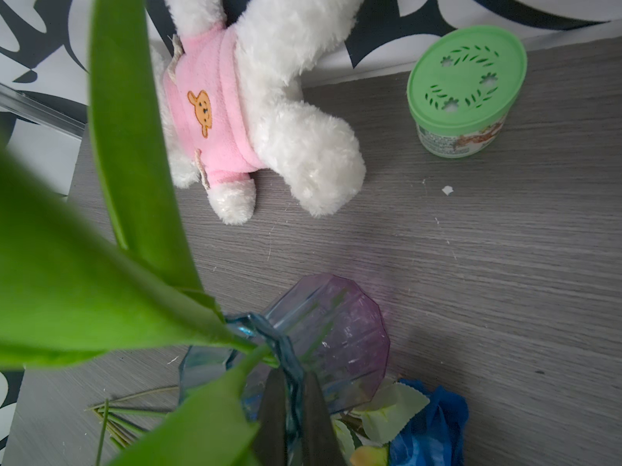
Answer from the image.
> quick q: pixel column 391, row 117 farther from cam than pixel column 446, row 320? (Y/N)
Y
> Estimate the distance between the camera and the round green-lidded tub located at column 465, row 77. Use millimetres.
174 millimetres
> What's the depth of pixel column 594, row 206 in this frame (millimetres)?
173 millimetres
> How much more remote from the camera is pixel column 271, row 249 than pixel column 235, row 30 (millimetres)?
71 millimetres
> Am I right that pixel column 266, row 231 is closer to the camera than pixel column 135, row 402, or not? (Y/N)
Y
